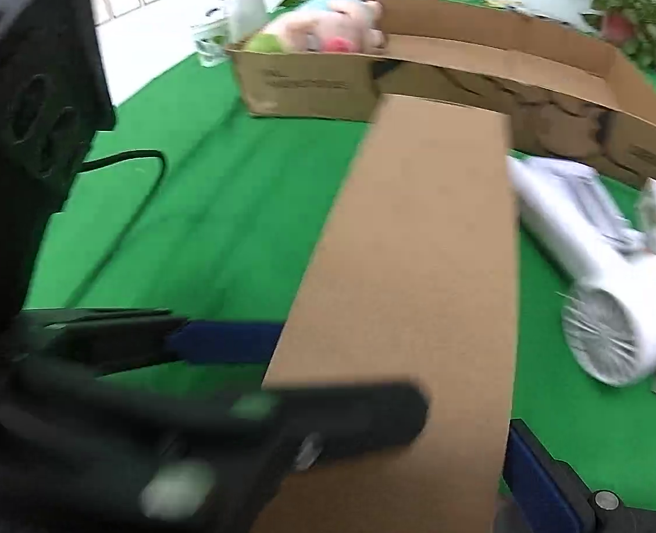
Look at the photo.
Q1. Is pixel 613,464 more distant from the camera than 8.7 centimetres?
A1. yes

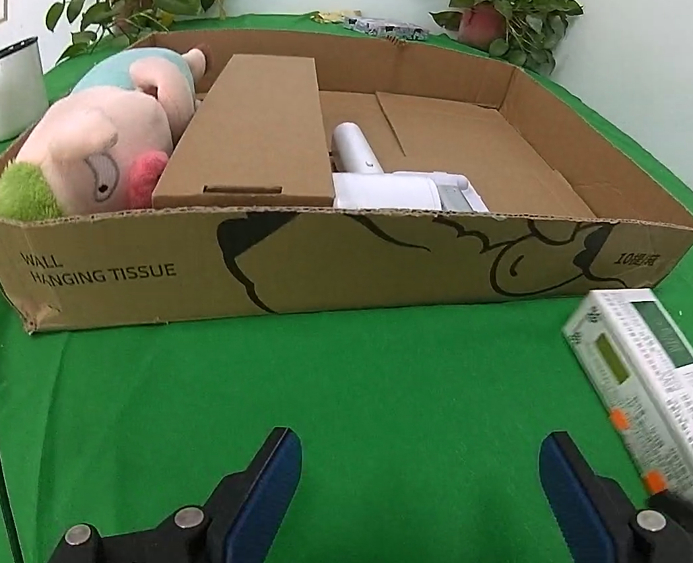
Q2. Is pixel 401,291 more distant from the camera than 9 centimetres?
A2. yes

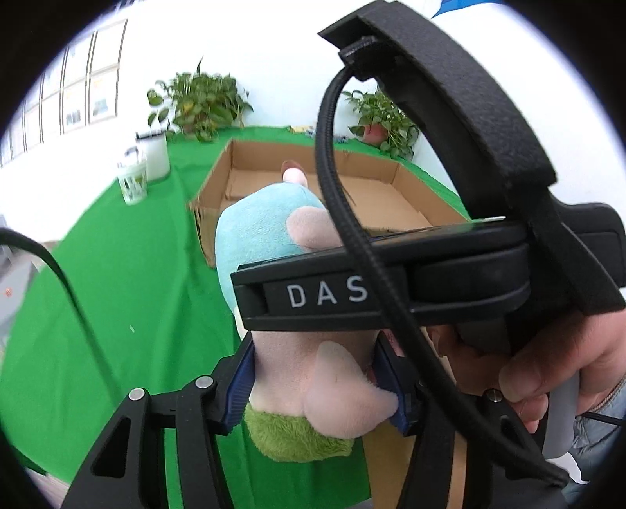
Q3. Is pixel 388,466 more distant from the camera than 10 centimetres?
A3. yes

